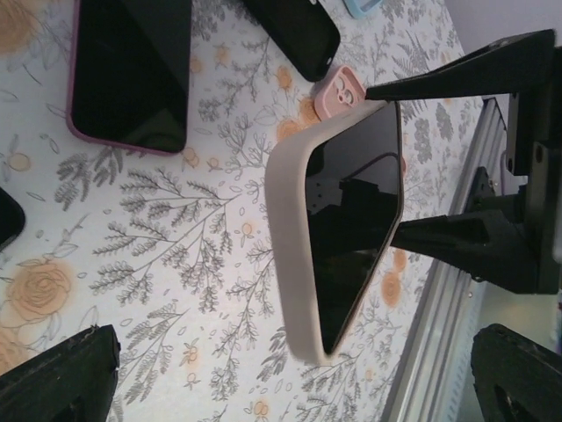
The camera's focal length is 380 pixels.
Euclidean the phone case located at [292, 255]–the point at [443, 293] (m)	0.463
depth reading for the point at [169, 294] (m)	0.239
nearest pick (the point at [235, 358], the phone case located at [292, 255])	phone case located at [292, 255]
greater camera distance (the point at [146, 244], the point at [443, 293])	point at [443, 293]
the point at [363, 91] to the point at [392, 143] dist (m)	0.227
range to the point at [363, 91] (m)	0.406
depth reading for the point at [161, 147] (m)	0.239
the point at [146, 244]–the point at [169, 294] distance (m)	0.035
